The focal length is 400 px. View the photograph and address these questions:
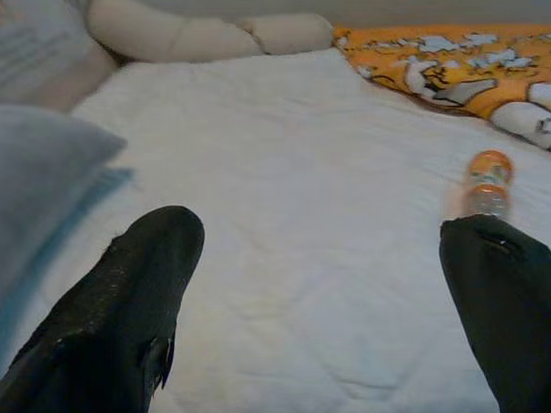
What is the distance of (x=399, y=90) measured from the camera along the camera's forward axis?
35.19 inches

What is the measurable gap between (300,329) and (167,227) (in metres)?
0.314

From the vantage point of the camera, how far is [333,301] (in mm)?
398

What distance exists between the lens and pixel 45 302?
15.93 inches

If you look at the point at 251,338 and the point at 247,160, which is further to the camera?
the point at 247,160

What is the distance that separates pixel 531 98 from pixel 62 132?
725 mm

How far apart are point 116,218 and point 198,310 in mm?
205

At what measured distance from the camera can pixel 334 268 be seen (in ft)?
1.421

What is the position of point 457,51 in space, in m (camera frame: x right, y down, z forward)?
(0.514, -0.436, 1.101)

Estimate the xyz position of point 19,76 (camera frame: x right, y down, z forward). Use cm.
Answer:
(-49.9, -25.5, 78.7)

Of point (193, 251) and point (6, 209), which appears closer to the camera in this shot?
point (193, 251)

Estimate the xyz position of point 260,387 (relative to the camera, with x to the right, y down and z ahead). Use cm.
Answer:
(-1.3, 15.5, 34.5)

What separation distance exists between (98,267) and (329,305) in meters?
0.344

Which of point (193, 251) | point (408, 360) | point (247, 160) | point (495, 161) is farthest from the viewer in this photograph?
point (247, 160)

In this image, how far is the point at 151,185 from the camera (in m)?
0.596

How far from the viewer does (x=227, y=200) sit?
0.555 m

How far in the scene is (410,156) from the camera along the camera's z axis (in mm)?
635

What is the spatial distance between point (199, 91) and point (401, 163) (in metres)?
0.546

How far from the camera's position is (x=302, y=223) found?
502 mm

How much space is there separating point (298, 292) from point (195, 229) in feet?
1.064

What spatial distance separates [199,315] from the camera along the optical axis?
0.390 meters

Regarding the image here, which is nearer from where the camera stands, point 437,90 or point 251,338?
point 251,338

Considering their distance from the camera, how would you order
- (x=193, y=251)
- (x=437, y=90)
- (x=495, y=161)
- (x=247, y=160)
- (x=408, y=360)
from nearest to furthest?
(x=193, y=251)
(x=408, y=360)
(x=495, y=161)
(x=247, y=160)
(x=437, y=90)
